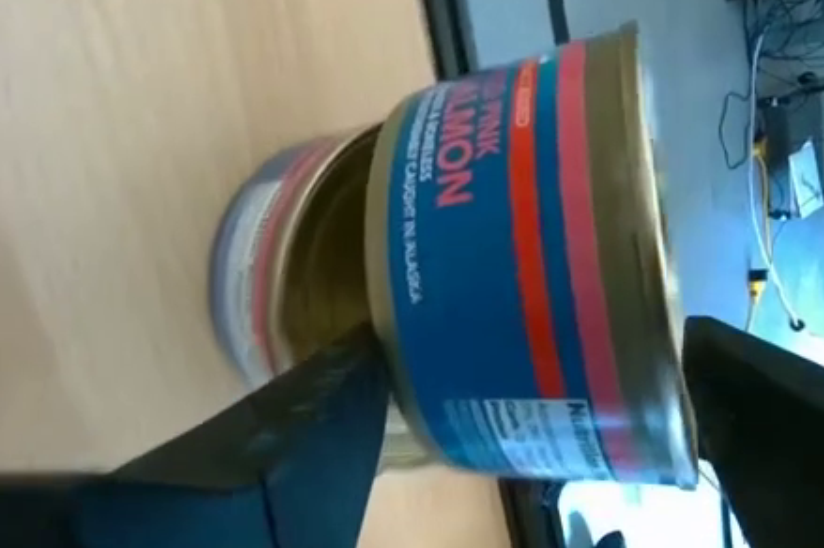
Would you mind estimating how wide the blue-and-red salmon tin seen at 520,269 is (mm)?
The width of the blue-and-red salmon tin seen at 520,269 is 46 millimeters.
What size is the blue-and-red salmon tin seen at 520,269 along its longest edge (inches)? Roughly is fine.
Along its longest axis, the blue-and-red salmon tin seen at 520,269 measures 3 inches.
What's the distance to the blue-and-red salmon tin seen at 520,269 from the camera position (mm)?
The blue-and-red salmon tin seen at 520,269 is at a depth of 89 millimeters.
